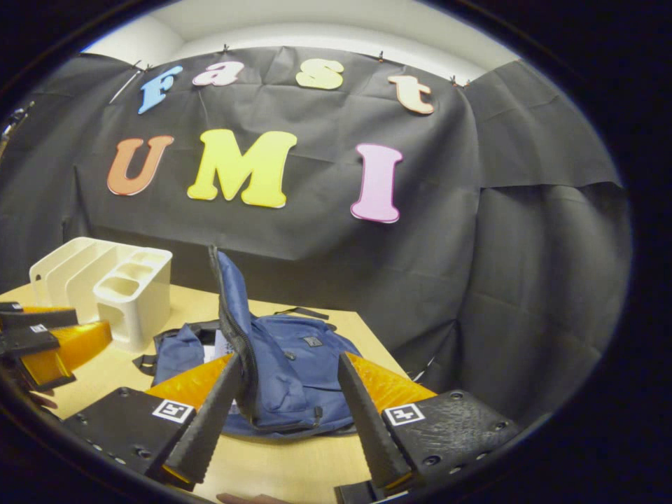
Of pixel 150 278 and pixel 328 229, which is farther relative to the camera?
pixel 328 229

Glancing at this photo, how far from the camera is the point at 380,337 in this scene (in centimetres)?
81.2

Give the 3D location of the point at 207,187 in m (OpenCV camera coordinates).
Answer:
(-0.426, -0.265, 0.677)

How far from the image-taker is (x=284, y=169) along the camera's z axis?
0.710 m

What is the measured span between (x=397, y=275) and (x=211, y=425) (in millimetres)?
779

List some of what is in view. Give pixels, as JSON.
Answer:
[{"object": "bag", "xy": [281, 370]}]

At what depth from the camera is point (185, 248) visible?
0.668 metres

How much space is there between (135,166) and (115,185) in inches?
5.05

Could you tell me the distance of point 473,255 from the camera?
2.410ft

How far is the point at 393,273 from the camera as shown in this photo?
78.6 cm

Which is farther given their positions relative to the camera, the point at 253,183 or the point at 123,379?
the point at 253,183

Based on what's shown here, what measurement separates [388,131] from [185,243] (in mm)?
864

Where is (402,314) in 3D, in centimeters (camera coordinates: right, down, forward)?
(25.7, 25.2, 80.2)

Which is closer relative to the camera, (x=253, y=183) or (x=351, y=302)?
(x=253, y=183)

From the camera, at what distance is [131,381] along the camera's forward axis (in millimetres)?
203

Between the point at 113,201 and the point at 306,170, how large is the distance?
0.799m

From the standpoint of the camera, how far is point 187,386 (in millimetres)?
72

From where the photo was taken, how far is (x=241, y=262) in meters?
0.703
